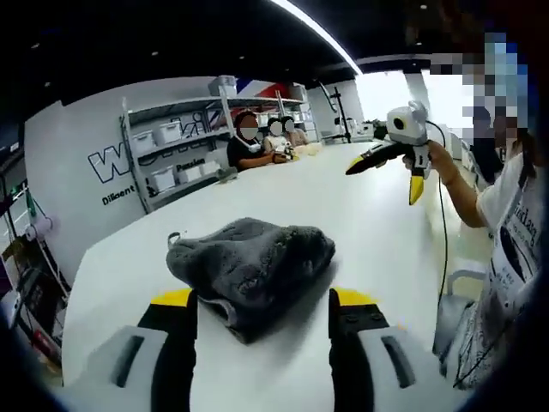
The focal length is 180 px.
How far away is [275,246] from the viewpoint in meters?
0.16

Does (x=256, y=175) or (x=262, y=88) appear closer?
(x=256, y=175)

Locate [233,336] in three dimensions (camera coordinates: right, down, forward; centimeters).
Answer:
(-4.3, 15.2, 17.1)

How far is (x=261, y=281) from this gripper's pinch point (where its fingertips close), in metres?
0.02

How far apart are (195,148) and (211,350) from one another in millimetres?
3002

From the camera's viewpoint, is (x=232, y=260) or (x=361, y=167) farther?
(x=361, y=167)

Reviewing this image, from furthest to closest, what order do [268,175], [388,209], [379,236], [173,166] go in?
[173,166], [268,175], [388,209], [379,236]

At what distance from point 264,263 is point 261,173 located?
3.169 feet

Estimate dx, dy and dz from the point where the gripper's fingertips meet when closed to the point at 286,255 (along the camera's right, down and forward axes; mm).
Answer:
(17, -6, 42)

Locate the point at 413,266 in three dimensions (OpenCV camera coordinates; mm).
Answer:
(203, 83, 187)

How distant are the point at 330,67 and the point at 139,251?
5720 mm

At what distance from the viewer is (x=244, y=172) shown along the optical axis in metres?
1.35

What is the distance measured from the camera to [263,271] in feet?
0.47

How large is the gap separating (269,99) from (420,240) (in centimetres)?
367.7

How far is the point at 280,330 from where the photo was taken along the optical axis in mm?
169

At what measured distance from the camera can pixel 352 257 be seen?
0.828ft

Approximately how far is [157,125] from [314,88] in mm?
4828

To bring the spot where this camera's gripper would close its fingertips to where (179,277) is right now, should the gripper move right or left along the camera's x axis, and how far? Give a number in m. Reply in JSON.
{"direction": "left", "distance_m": 0.107}

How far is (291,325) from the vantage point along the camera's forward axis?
17.3 centimetres

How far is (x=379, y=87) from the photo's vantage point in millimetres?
3687

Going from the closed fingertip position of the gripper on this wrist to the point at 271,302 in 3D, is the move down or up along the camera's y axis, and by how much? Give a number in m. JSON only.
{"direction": "down", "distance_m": 0.044}

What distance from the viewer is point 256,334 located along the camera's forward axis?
0.17m

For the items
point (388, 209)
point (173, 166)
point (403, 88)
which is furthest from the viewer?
point (403, 88)

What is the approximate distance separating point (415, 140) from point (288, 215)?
336mm

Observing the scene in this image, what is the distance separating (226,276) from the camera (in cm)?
15.2

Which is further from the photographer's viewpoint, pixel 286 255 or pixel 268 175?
pixel 268 175

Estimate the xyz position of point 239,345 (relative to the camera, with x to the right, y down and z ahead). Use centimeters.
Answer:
(-3.4, 15.4, 15.8)
